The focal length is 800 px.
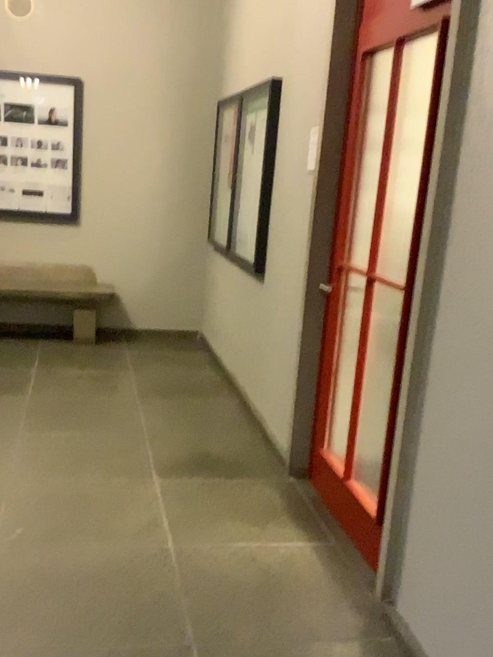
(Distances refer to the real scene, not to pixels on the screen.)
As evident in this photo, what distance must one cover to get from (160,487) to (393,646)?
150cm

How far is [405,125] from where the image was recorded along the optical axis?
10.2 feet

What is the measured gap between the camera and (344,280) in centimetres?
364

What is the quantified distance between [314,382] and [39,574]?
1663mm

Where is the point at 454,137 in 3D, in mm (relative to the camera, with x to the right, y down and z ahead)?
(620, -572, 2446)

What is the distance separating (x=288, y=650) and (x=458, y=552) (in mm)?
641

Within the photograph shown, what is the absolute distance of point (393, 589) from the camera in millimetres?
2777

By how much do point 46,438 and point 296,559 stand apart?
1.70 meters

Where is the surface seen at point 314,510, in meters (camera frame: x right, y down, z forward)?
(0.31, 0.83, 3.65)

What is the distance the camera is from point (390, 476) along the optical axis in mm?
2774

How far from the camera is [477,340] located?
229 centimetres

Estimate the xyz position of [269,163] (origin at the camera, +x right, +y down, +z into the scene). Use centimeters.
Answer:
(13, -98, 482)

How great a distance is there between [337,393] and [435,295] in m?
1.24

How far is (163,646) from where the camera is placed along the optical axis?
8.16ft

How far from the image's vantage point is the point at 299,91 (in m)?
4.31

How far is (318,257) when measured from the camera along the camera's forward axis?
384 centimetres

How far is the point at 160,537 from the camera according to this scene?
10.7 ft
